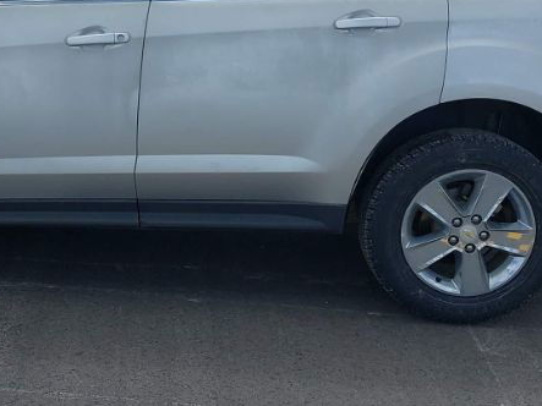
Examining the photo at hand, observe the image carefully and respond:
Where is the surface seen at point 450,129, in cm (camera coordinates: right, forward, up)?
(73, 475, 30)

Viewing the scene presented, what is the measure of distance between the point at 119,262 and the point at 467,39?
1.90 meters

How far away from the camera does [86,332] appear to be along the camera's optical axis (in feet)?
14.8

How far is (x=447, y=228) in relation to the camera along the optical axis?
187 inches

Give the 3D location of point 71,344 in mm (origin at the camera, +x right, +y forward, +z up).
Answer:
(-771, 4369, -549)

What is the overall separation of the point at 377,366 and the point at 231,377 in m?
0.58

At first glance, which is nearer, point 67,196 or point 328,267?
point 67,196

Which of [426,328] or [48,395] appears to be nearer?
[48,395]

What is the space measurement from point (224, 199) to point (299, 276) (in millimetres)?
783

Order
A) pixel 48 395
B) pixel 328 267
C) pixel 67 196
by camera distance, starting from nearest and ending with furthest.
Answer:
pixel 48 395
pixel 67 196
pixel 328 267

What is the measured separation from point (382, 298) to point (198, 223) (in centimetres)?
94

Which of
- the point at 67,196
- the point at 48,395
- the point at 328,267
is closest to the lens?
the point at 48,395

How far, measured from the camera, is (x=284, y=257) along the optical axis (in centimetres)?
555

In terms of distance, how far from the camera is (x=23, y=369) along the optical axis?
13.5 feet

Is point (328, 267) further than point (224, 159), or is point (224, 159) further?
point (328, 267)

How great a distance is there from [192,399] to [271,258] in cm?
161

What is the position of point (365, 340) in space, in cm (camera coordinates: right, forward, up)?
(37, 463, -54)

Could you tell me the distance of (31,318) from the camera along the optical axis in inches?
181

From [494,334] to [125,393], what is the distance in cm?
164

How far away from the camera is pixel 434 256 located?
476cm

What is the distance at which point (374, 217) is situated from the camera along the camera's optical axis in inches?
186

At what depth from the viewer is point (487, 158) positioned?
15.2 ft

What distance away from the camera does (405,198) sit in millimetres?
4672
